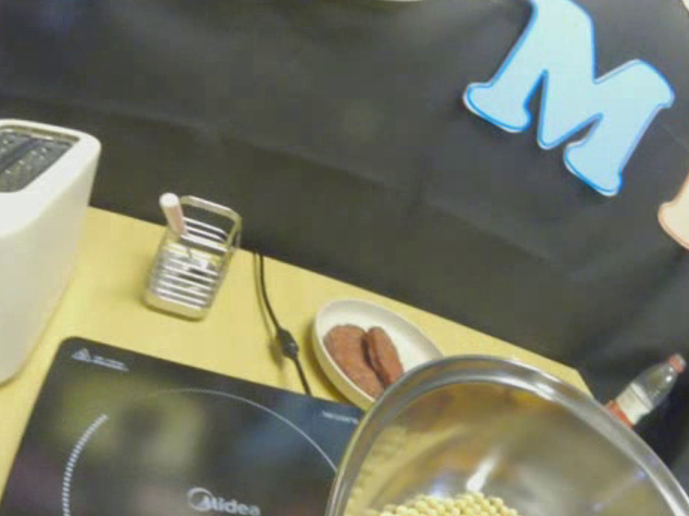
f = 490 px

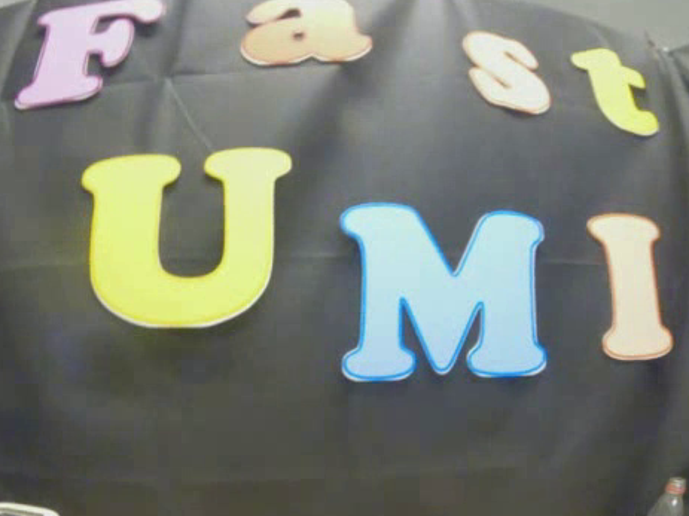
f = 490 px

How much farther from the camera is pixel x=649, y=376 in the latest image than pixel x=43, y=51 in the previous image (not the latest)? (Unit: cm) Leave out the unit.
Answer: 33
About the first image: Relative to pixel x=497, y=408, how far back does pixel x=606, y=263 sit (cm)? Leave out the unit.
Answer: 50
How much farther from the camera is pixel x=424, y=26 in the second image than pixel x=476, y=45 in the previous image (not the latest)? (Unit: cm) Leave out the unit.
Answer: 25
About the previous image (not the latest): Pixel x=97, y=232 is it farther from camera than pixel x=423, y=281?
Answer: no
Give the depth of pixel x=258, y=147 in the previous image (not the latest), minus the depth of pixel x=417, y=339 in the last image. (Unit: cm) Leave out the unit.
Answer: -14
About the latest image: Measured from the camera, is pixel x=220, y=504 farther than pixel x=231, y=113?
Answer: no
